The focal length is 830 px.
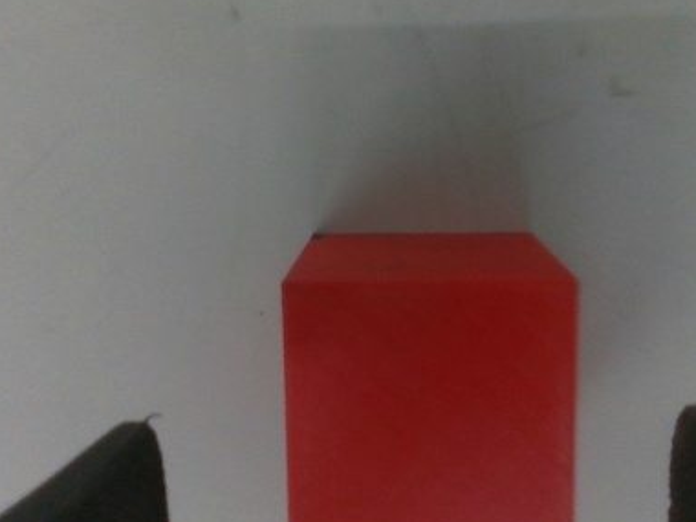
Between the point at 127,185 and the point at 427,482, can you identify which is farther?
the point at 127,185

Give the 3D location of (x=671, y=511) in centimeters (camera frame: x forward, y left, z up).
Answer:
(11.6, -4.6, -3.6)

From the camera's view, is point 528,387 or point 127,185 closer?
point 528,387

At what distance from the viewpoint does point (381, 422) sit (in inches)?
4.95

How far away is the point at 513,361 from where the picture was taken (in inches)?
4.83

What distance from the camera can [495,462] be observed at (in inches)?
4.93

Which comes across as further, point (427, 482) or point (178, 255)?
point (178, 255)

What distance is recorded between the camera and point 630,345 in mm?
181

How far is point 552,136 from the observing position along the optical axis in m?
0.176

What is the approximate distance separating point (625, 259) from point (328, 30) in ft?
0.265

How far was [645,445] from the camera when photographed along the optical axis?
18.5cm

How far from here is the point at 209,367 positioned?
18.9 centimetres

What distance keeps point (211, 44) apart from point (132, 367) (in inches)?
2.89

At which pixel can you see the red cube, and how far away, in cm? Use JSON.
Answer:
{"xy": [429, 396], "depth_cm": 12.4}

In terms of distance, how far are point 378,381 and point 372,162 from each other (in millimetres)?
67

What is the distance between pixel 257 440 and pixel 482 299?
0.088m

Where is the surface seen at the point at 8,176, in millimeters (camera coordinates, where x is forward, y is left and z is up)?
(184, 73, 18)

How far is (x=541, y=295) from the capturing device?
120 mm
